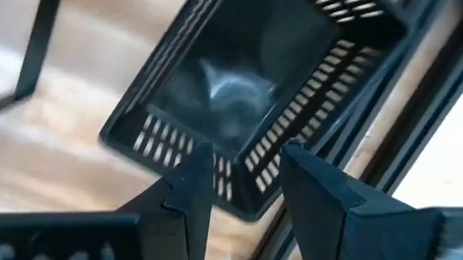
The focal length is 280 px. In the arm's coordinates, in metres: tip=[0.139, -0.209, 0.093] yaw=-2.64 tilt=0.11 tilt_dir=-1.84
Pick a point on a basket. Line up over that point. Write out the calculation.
Basket: at (260, 79)
Spot straight below the gripper: (224, 91)
Error right in the picture: about 0.027 m
Error up in the picture: about 0.008 m
Picture right, in the arm's axes = (cos(yaw), sin(yaw)) = (cos(-2.64), sin(-2.64)) = (-0.877, -0.481)
Picture up, in the arm's axes = (-sin(yaw), cos(yaw)) = (0.481, -0.877)
Move = error right * picture right + error up * picture up = 0.027 * (-0.877, -0.481) + 0.008 * (0.481, -0.877) = (-0.020, -0.020) m
Goal = tip + move = (0.139, -0.209) + (-0.020, -0.020) = (0.119, -0.229) m
Length of the move = sqrt((-0.020)^2 + (-0.020)^2) = 0.028 m
Lined up already (within 0.02 m)? 0.028 >= 0.02, so no
